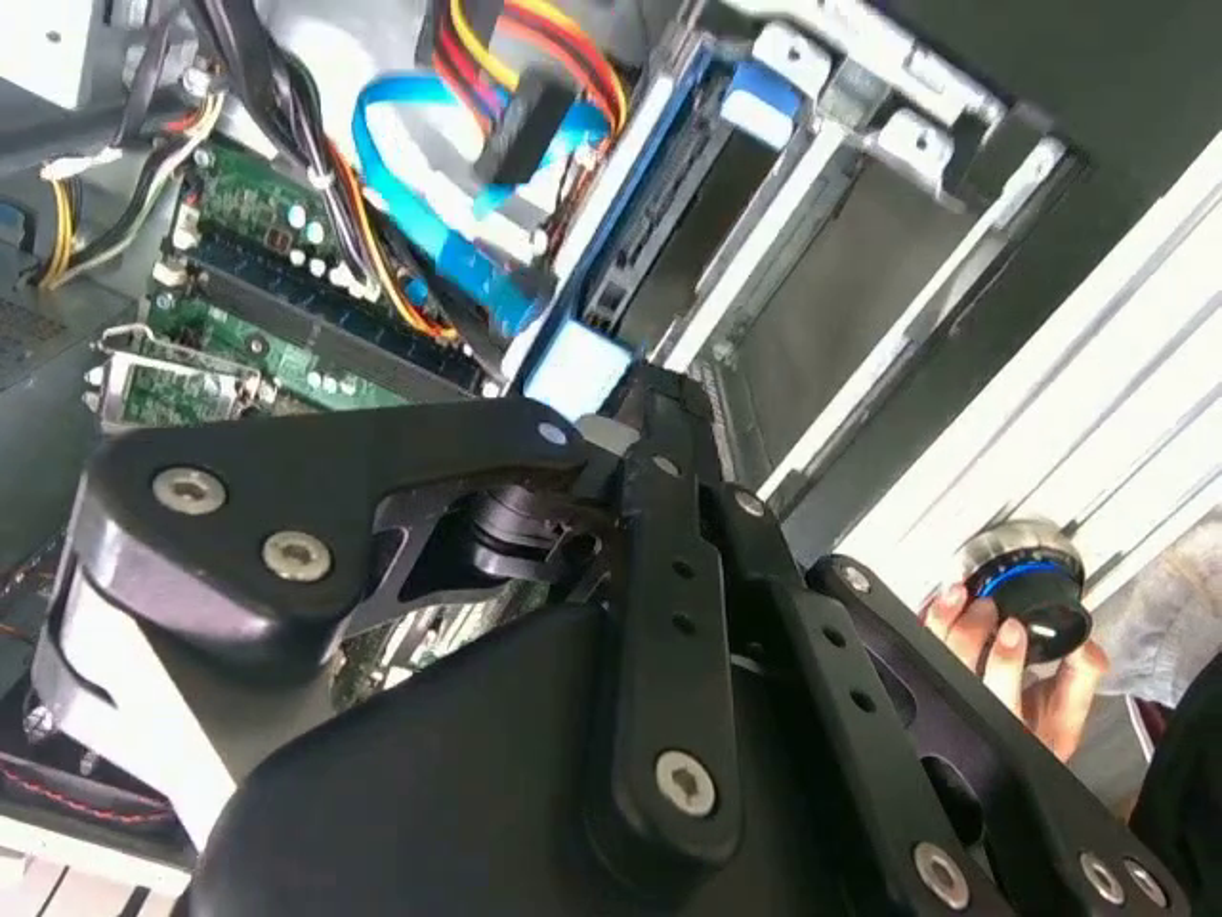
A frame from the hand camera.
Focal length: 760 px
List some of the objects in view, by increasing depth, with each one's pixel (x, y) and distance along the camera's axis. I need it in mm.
- blue ribbon cable: [455, 256], 159 mm
- multicolored wire bundle: [484, 83], 169 mm
- multicolored wire bundle: [380, 266], 280 mm
- multicolored wire bundle: [62, 251], 312 mm
- black RAM slot: [293, 306], 314 mm
- green circuit board: [241, 193], 319 mm
- green circuit board: [304, 381], 365 mm
- green circuit board: [153, 398], 371 mm

